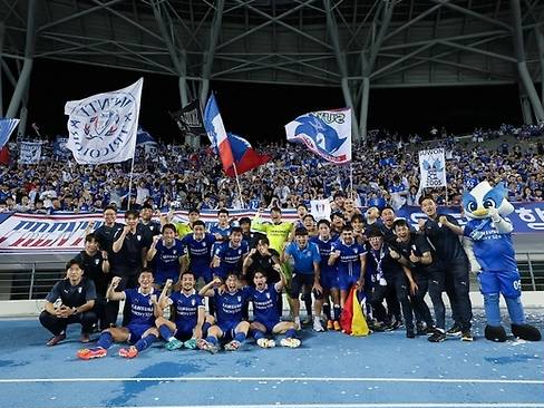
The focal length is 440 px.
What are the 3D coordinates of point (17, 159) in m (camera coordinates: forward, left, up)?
(24.26, 14.13, 2.45)

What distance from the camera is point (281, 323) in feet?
22.4

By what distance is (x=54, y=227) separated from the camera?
1101 cm

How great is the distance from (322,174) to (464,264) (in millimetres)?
16006

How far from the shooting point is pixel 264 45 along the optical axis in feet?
106

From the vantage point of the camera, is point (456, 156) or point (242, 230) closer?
point (242, 230)

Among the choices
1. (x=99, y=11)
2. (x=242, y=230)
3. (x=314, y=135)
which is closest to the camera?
(x=242, y=230)

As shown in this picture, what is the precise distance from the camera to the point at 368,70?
99.2 feet

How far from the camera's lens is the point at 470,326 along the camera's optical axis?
6.80 m

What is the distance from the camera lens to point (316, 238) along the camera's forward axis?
793 centimetres

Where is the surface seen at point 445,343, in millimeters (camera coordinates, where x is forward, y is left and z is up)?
(6174, -2447, -1972)

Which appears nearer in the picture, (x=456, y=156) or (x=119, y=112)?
(x=119, y=112)

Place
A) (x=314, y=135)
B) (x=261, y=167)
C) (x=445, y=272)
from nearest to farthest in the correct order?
(x=445, y=272) → (x=314, y=135) → (x=261, y=167)

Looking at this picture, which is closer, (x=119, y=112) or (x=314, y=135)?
(x=119, y=112)

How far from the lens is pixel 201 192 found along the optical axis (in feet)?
63.7

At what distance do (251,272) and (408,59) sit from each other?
3048 cm

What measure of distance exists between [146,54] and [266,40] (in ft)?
28.8

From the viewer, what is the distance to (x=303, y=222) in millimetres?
8164

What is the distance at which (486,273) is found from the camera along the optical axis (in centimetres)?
612

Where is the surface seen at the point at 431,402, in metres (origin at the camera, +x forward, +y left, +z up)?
(3.99, -1.45, -1.80)

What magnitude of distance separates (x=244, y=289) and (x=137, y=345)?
1.76m

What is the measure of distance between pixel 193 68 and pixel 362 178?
17055 mm

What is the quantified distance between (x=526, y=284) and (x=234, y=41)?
1020 inches
